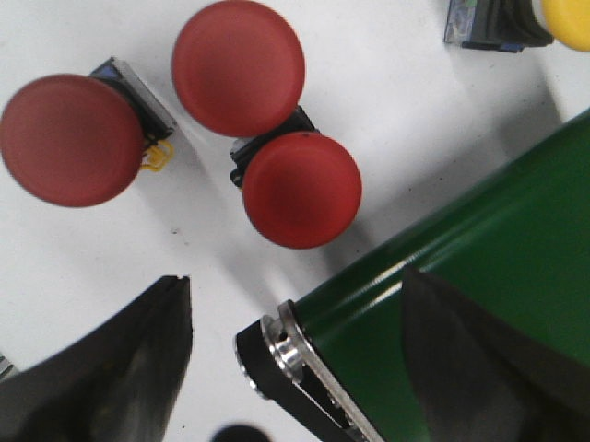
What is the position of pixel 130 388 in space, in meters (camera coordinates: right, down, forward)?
(-0.028, 0.032, 0.078)

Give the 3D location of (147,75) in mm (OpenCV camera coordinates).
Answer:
(-64, -54, 195)

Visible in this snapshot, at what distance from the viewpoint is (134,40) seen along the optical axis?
7.50 inches

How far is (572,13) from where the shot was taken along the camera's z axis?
13.8 cm

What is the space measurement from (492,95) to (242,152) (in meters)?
0.13

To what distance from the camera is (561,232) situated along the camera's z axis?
0.17 meters

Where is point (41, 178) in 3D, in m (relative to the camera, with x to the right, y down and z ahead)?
(-0.072, -0.006, 0.129)

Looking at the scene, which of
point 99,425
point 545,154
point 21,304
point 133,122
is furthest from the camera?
point 21,304

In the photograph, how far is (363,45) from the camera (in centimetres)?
20.5

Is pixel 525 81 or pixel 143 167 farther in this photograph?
pixel 525 81

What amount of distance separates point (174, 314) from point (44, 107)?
6.8 cm

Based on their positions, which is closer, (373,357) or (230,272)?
(373,357)

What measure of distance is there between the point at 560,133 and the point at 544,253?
0.04 meters

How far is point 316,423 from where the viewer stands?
18.5 centimetres

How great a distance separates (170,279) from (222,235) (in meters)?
0.11

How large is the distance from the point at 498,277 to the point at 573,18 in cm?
8.9

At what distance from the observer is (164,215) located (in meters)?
0.21

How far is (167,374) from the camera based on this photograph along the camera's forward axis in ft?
0.33

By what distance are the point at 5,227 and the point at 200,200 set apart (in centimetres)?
8.7

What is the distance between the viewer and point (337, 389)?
0.559 ft

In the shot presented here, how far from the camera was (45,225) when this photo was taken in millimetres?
208

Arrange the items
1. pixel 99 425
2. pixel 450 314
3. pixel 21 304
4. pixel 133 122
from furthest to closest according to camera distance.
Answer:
1. pixel 21 304
2. pixel 133 122
3. pixel 450 314
4. pixel 99 425

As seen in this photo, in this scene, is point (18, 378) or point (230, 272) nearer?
point (18, 378)
